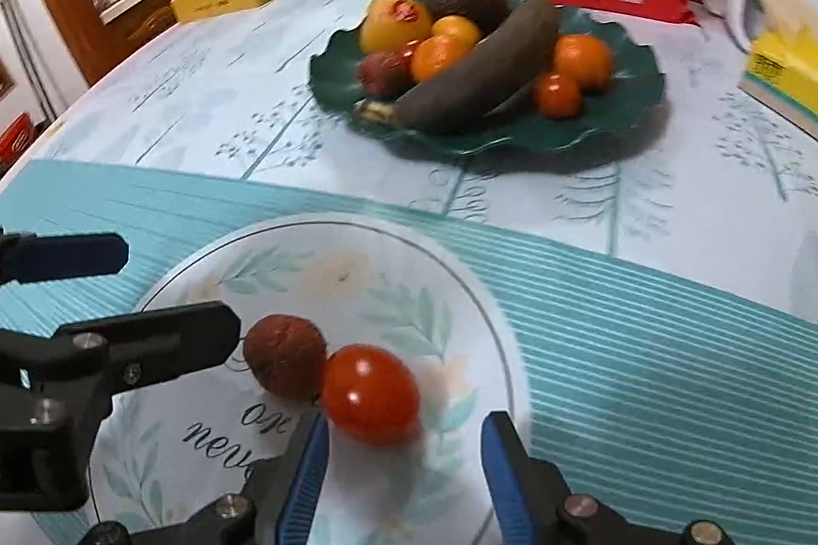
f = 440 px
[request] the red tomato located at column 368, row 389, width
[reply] 3.2 centimetres
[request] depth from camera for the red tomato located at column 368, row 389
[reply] 13.6 centimetres
